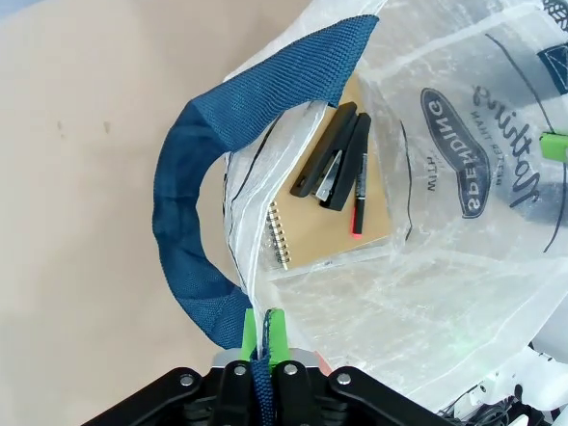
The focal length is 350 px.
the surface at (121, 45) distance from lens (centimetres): 33.8
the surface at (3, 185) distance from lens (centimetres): 31.3
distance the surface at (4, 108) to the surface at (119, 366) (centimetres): 34.7
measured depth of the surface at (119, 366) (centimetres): 36.8
